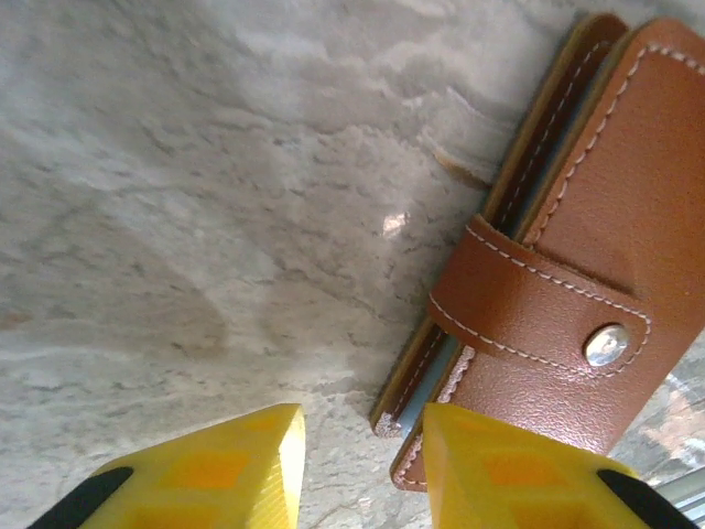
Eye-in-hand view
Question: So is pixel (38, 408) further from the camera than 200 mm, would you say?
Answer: Nope.

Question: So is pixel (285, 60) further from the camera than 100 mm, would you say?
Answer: Nope.

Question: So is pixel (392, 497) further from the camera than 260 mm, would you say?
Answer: Nope.

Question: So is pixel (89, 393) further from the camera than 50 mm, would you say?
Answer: Yep.

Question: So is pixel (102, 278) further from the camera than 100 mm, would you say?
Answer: Nope.

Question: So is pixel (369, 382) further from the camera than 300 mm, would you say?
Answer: Nope.

